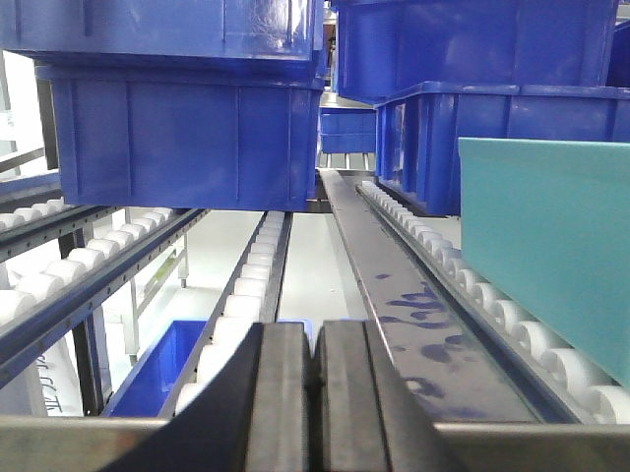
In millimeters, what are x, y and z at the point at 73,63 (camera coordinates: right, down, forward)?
(-258, -169, 549)

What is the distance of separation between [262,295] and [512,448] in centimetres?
23.9

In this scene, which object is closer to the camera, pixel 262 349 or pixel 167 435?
pixel 167 435

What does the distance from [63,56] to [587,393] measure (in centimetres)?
54.5

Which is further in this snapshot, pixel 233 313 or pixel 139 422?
pixel 233 313

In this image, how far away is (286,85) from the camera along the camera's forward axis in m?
0.58

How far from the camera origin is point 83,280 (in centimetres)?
37.2

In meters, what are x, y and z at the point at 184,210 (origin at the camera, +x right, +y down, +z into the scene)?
(-0.164, -0.005, 0.671)

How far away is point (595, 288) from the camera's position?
0.739 ft

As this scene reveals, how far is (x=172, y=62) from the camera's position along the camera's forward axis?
0.53 meters

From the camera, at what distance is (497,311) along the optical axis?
322 mm

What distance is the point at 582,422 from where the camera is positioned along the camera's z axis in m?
0.21

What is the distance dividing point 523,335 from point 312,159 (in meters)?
0.39

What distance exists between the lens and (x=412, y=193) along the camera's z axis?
754 millimetres

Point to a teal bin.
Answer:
(551, 246)

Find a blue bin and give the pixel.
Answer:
(157, 364)

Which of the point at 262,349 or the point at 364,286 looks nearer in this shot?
the point at 262,349

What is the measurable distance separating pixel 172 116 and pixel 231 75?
0.09 meters

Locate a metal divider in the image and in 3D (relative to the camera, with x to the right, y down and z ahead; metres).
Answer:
[394,295], at (0.055, 0.050, 0.297)

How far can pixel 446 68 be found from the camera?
0.85 metres
